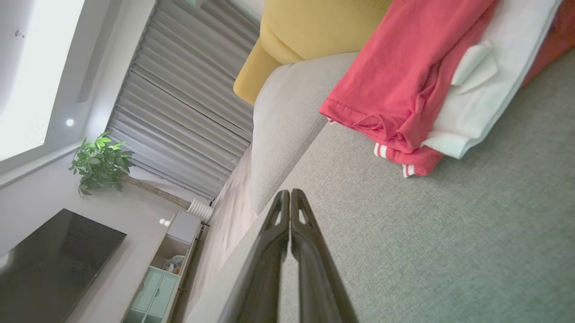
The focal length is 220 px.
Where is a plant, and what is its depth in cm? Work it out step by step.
Position in the image: (102, 163)
Endpoints: (87, 194), (110, 144)
Apparent size = sqrt((110 - 87)^2 + (194 - 144)^2) = 55 px
Physical size: about 71.6 cm
Depth = focal length * physical size / apparent size = 220 * 71.6 / 55 = 286.4 cm
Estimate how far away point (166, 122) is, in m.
3.498
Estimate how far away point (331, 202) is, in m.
0.245
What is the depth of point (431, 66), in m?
0.156
